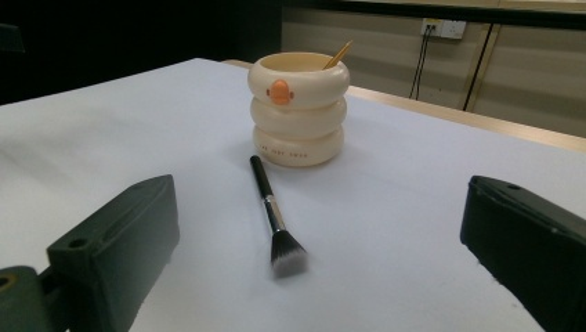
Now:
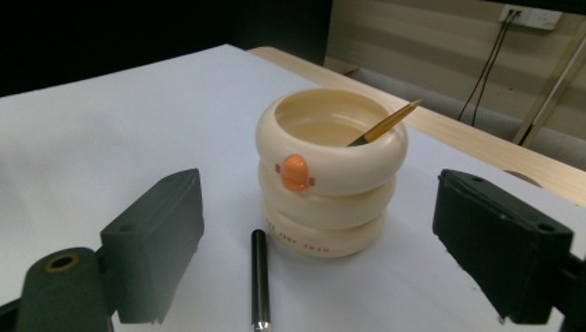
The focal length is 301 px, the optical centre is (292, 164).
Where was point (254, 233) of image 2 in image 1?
[252, 158]
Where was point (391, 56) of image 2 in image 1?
hidden
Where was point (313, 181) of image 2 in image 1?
[292, 95]
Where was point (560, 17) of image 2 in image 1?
[465, 28]
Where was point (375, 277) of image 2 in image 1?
[342, 174]
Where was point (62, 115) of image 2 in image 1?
[64, 112]
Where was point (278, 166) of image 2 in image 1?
[268, 90]
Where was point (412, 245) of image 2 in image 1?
[365, 156]
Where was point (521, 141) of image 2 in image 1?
hidden
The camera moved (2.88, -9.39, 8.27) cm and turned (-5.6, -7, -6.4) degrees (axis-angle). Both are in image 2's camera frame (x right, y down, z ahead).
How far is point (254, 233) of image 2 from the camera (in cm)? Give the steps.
Same point in image 1: (252, 158)
Lens distortion: small
With the camera's turn undone = (252, 158) rotated by (5.6, 7, 6.4) degrees = (291, 126)
Shift in y = 126 - 233 = -107 px
Pixels from centre = 126 - 164 = -38 px
Depth = (focal length · move down - pixels from centre · move ahead) / shift = (301 · (-9.39) - (-38) · 8.27) / (-107) = (-2826.39 - (-314.26)) / (-107) = -2512.13 / (-107) = 23.5 cm
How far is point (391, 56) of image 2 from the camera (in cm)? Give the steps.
Same point in image 1: hidden, so can't triangulate
Estimated depth ≈ 149.2 cm
